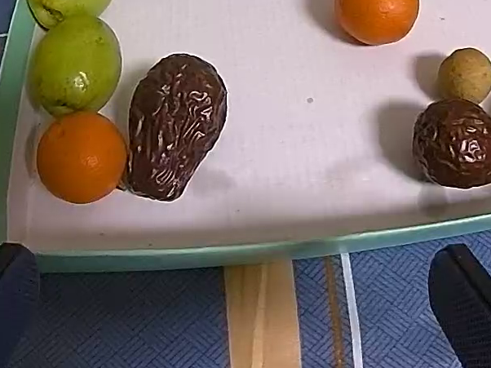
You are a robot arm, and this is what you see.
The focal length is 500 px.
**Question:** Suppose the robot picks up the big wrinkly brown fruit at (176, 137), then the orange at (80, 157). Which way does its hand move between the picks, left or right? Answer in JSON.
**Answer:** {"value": "left"}

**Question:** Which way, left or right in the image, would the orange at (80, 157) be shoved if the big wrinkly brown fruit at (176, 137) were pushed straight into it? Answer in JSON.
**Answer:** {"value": "left"}

